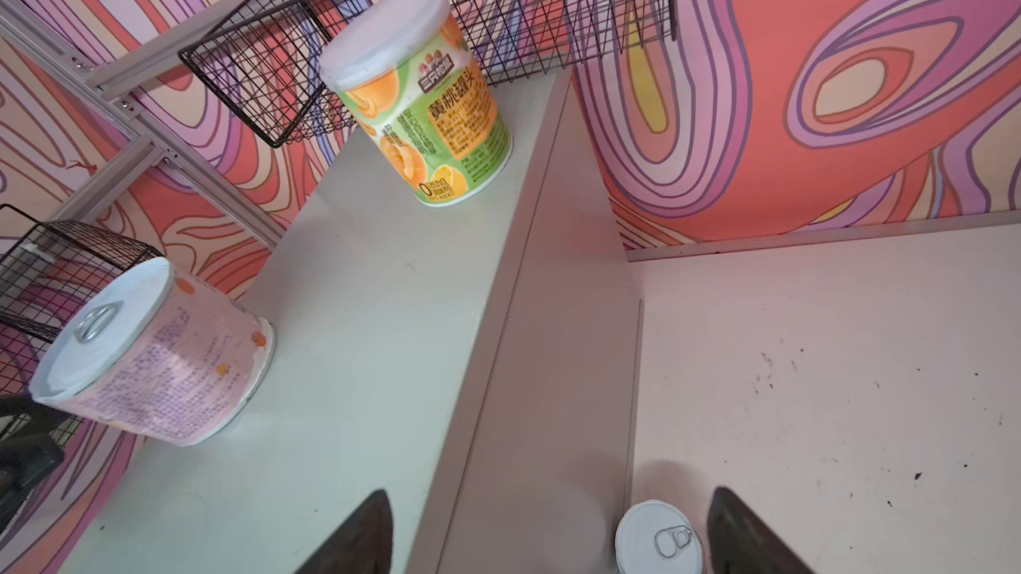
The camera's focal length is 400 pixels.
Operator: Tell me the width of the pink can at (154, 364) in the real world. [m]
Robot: 0.093 m
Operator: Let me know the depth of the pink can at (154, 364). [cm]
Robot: 18.5 cm
